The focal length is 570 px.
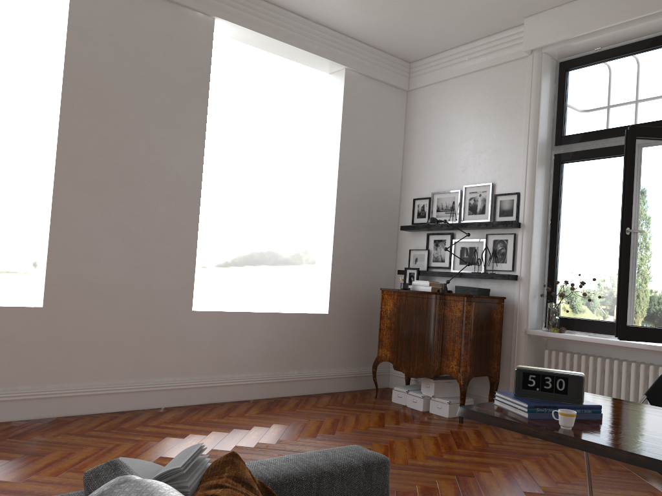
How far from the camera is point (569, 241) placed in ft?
18.4

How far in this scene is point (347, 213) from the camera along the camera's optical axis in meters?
6.52

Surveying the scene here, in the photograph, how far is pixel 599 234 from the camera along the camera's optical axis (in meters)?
5.39

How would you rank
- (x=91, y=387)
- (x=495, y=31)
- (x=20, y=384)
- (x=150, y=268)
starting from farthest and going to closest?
(x=495, y=31)
(x=150, y=268)
(x=91, y=387)
(x=20, y=384)

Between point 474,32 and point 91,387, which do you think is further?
point 474,32

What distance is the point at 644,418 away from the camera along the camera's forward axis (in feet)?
7.98

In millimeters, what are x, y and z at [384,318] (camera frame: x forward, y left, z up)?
(6203, -584, -631)

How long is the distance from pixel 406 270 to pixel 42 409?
3935mm

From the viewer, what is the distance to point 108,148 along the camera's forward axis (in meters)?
4.84

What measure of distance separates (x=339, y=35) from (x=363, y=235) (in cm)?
225

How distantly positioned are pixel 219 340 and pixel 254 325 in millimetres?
406

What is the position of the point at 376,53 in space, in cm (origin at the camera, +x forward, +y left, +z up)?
(670, -53, 242)

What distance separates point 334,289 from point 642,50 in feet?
12.4

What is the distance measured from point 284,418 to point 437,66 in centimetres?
434

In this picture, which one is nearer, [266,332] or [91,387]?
[91,387]

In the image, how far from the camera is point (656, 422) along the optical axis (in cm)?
238

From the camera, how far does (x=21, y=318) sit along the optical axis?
444 cm

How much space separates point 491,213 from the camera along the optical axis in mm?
5986

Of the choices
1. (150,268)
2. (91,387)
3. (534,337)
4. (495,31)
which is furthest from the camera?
(495,31)

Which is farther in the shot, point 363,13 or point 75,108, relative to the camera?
point 363,13

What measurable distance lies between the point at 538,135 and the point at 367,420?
322cm

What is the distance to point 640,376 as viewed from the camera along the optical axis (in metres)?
4.86

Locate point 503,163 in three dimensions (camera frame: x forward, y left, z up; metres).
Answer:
(5.94, -1.79, 1.00)
